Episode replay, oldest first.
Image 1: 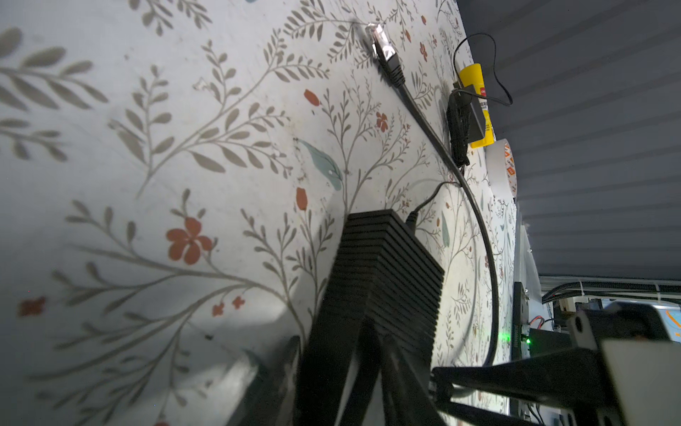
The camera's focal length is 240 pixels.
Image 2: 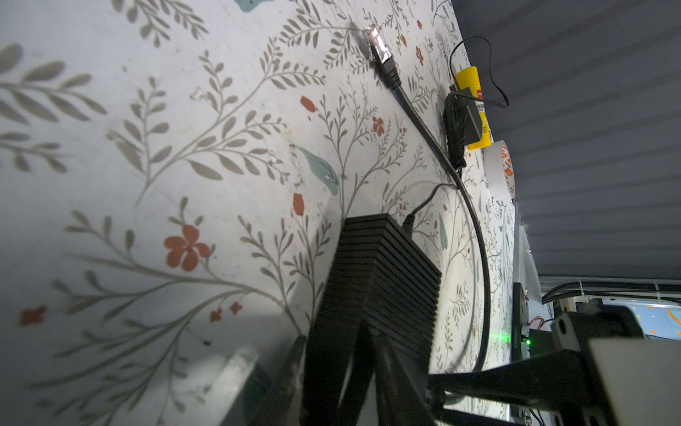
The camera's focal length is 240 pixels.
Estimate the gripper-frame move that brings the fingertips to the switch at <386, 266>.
Right by 0.023 m / up by 0.016 m / forward by 0.029 m.
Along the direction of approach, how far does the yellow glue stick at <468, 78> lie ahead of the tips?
0.266 m.
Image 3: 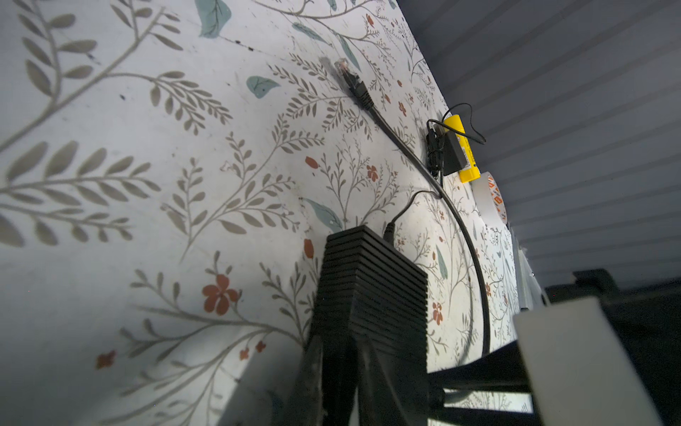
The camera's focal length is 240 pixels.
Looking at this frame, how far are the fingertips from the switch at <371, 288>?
0.030 m.
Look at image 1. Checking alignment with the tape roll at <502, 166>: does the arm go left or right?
Right.
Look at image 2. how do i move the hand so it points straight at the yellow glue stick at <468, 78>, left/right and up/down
Right by 0.160 m / up by 0.094 m.
